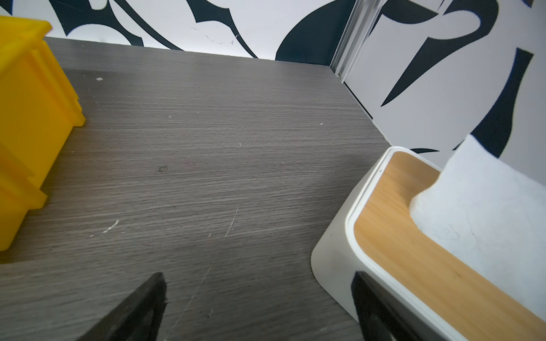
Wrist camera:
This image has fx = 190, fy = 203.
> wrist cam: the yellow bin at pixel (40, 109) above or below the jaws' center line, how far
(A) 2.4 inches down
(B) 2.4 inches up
(B)
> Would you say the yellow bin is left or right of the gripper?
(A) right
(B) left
(B)
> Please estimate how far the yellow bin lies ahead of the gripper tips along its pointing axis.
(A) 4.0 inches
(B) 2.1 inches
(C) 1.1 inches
(A)
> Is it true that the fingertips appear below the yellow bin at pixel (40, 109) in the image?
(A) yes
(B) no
(A)
